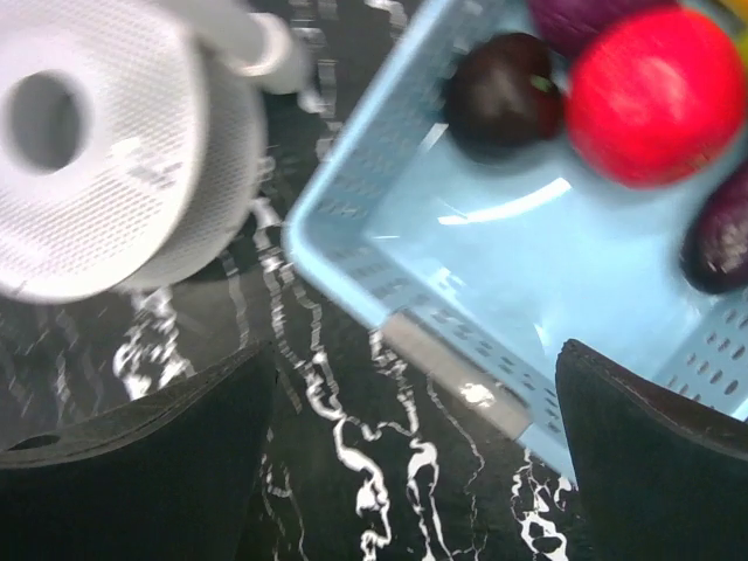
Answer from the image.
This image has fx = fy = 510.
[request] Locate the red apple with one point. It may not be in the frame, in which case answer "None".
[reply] column 656, row 95
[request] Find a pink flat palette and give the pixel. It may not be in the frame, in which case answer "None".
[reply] None
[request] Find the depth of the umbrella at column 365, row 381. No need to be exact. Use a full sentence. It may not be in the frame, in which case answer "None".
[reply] None
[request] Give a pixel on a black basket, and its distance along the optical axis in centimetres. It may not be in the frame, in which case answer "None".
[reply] None
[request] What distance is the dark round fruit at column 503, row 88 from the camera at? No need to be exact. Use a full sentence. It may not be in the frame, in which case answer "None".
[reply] The z-distance from the camera to the dark round fruit at column 503, row 88 is 24 cm.
